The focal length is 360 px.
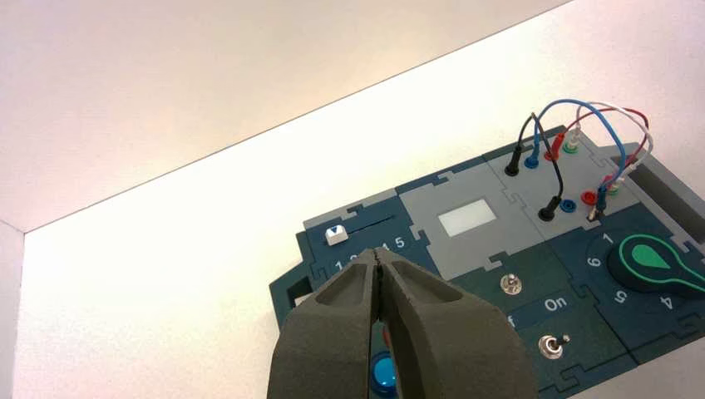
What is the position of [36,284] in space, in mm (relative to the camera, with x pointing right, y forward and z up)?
(-388, 440, -102)

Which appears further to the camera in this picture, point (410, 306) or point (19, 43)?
point (19, 43)

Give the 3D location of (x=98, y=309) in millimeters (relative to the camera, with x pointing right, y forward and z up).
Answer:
(-291, 410, -123)

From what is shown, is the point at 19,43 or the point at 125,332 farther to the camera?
the point at 125,332

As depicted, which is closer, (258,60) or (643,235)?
(643,235)

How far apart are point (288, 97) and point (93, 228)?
1.030 feet

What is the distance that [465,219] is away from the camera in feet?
1.121

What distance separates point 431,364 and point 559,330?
26.3 cm

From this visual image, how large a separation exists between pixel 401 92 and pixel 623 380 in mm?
419

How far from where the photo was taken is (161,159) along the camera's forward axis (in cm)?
49.0

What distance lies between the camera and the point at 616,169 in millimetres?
347

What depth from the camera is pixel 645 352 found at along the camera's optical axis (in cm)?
26.3

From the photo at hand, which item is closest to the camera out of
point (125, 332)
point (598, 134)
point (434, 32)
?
point (125, 332)

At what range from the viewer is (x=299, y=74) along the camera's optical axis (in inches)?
19.12

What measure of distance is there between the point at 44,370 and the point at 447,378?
0.488 meters

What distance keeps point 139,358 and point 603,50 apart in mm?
719

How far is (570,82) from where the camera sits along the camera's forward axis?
494mm

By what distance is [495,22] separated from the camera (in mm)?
562

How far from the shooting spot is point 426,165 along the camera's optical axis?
17.95 inches

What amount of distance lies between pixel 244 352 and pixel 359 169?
251 mm

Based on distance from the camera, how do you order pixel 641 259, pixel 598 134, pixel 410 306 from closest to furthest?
pixel 410 306, pixel 641 259, pixel 598 134

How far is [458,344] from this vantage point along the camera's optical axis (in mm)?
72

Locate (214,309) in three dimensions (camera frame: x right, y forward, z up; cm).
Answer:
(-15.1, 39.4, -11.8)
